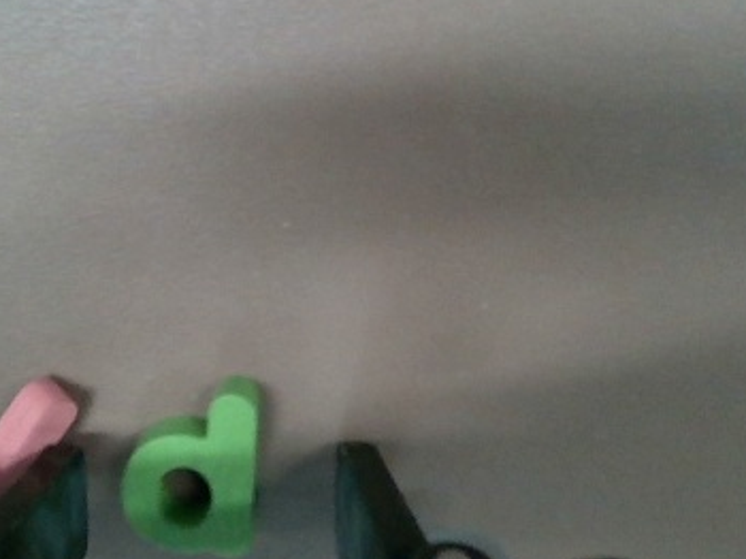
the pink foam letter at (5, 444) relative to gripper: 0.04 m left, 0.01 m up, 0.01 m back
